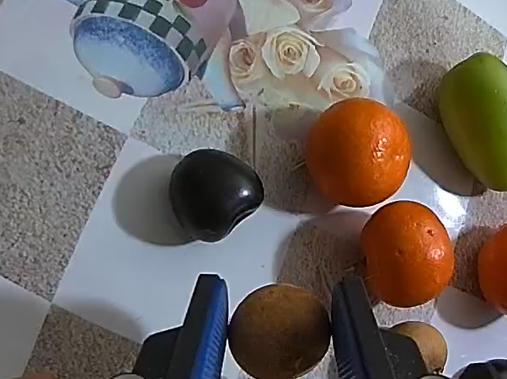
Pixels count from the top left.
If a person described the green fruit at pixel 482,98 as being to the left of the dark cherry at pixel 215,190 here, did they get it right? no
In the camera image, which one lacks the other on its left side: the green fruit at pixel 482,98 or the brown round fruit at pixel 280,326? the brown round fruit
